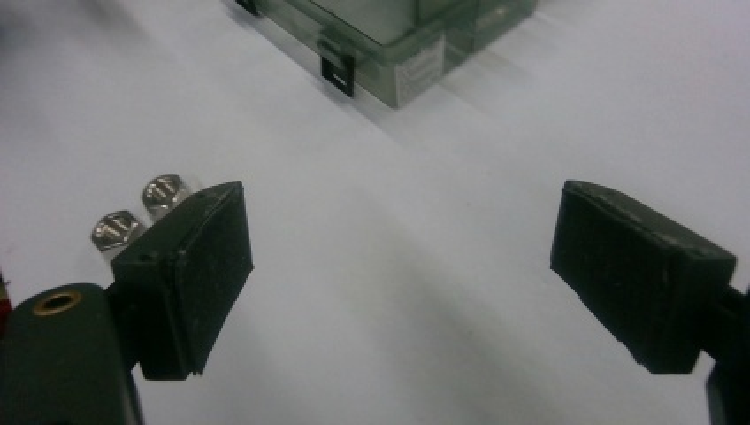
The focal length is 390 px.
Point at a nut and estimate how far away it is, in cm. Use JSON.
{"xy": [165, 190], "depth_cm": 18.8}
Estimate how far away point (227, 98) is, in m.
0.24
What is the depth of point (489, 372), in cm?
14.0
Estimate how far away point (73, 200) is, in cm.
20.6
